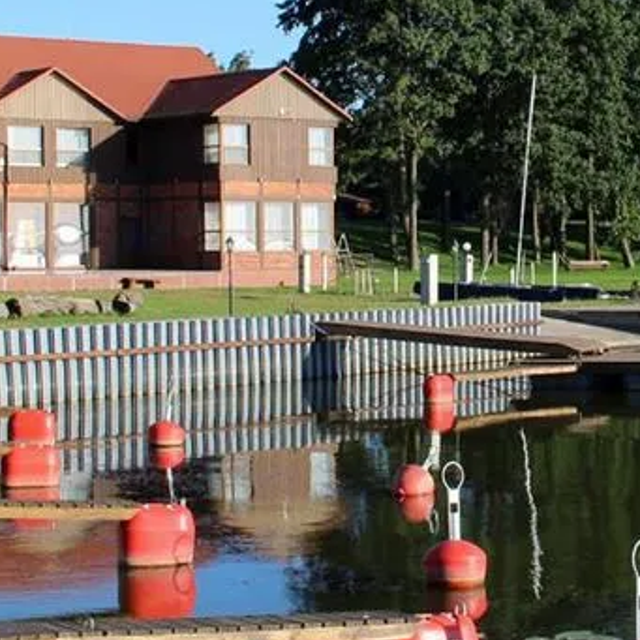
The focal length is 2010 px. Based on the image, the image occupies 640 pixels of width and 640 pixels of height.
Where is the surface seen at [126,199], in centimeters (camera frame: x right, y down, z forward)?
(-676, -420, 7068)

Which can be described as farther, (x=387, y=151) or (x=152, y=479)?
(x=387, y=151)

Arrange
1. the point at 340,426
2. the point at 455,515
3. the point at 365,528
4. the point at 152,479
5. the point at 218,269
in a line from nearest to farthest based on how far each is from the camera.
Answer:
the point at 455,515 → the point at 365,528 → the point at 152,479 → the point at 340,426 → the point at 218,269

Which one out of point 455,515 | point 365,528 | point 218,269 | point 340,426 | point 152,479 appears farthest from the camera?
point 218,269

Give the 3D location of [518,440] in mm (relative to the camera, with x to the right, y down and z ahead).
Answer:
(4007, 2418, 40411)

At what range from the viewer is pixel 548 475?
1379 inches

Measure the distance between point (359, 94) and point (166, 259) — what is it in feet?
42.0

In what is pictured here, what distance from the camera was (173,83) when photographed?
73127 millimetres

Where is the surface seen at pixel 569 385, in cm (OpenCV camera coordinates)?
(628, 165, 5047)

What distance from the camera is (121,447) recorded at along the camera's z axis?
38443mm

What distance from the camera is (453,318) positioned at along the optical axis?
5411 cm

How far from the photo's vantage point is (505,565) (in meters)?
25.2

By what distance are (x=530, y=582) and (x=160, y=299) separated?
3461 centimetres

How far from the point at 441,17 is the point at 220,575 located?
55.9 m

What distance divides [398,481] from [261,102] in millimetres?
39713

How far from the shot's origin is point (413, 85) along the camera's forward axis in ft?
256

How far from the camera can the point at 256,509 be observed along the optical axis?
30.6 meters

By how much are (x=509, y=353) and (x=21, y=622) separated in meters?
40.2

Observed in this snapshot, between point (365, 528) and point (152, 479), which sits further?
point (152, 479)

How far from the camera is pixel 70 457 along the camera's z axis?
1452 inches

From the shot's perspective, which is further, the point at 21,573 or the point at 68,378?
the point at 68,378

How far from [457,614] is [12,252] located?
50.8 m

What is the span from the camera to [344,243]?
77583mm
